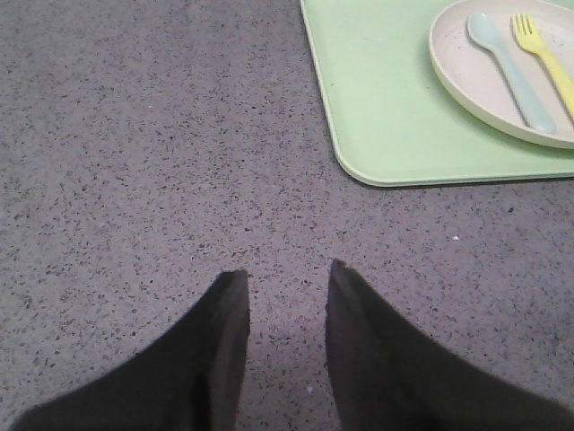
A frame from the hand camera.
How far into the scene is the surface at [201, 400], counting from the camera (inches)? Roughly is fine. ~3 inches
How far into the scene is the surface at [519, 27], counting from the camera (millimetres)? ~441 millimetres
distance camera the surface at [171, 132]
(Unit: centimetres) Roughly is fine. ~34 centimetres
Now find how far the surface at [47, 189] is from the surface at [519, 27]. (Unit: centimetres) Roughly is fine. ~45 centimetres
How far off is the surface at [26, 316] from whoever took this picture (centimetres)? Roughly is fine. ~25 centimetres
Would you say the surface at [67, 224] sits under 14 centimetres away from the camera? no
